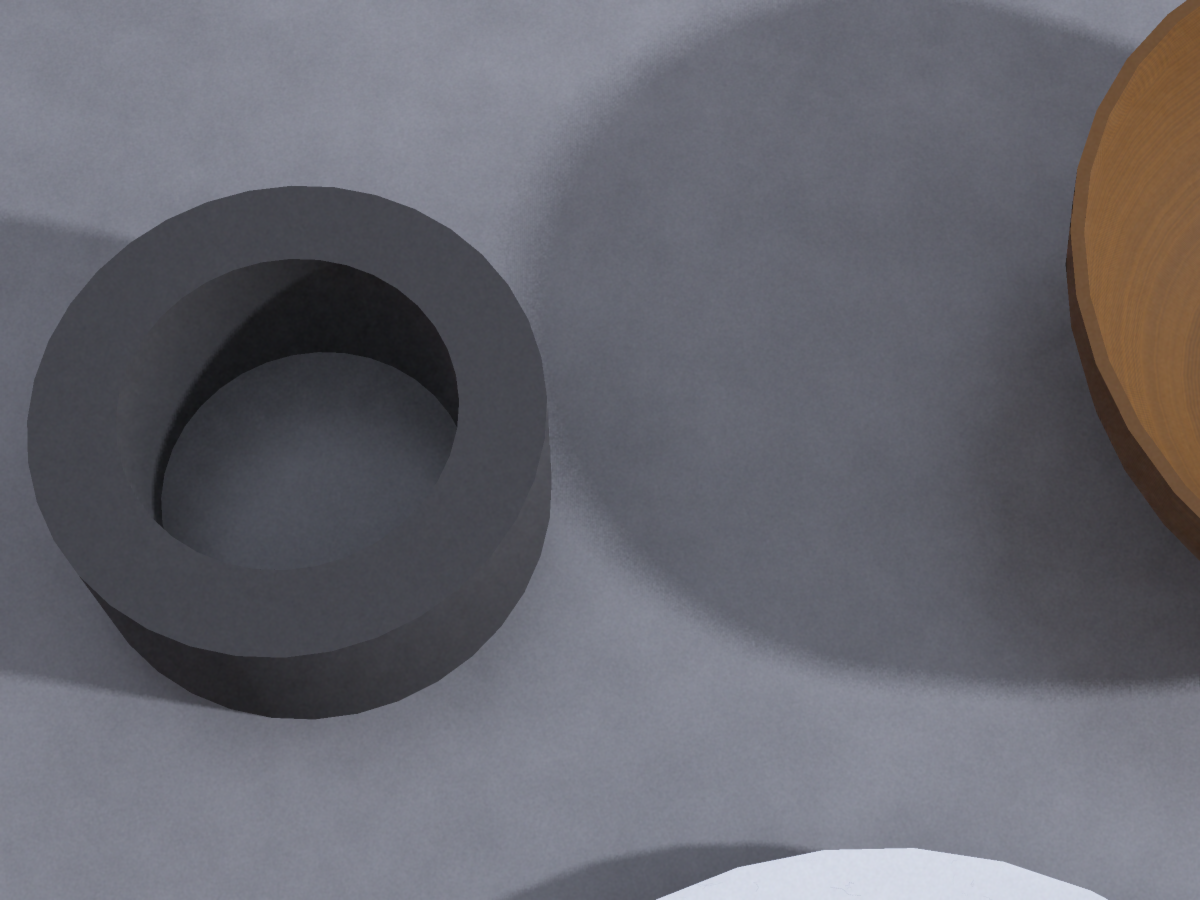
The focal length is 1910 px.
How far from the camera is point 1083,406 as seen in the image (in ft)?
1.567

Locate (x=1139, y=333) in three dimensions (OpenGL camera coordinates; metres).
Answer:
(0.131, 0.028, -0.466)

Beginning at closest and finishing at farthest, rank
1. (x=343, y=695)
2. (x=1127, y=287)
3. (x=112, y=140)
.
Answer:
(x=343, y=695)
(x=1127, y=287)
(x=112, y=140)

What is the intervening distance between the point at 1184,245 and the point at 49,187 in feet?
0.960

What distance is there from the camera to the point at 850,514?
1.528 feet

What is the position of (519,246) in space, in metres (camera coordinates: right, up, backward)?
(-0.021, 0.053, -0.496)

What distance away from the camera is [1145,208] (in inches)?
18.43

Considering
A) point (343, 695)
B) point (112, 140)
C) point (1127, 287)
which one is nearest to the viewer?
point (343, 695)

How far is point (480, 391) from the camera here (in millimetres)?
426

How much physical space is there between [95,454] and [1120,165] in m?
0.247

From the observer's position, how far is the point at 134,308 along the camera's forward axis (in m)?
0.434

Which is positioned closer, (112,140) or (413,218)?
(413,218)

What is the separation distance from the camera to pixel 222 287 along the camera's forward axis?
44.2 centimetres

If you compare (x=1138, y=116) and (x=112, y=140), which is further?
(x=112, y=140)

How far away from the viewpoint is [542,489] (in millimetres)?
437

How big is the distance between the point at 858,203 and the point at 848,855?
17.6 centimetres

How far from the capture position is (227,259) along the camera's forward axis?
439mm

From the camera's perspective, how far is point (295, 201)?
44.5 centimetres

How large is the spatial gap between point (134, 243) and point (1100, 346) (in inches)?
8.58

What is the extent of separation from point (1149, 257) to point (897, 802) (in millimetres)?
149

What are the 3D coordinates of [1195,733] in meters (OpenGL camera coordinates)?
(0.138, -0.066, -0.444)

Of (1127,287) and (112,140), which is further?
(112,140)
